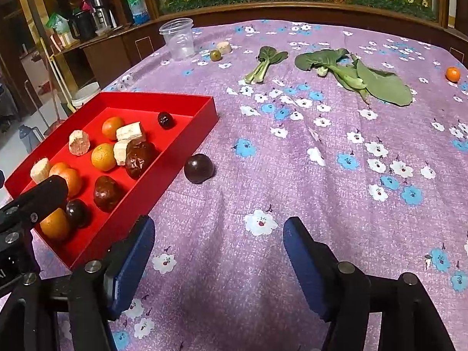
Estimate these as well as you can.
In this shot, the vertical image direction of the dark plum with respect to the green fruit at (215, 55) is down.
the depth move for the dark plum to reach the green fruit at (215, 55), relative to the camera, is farther
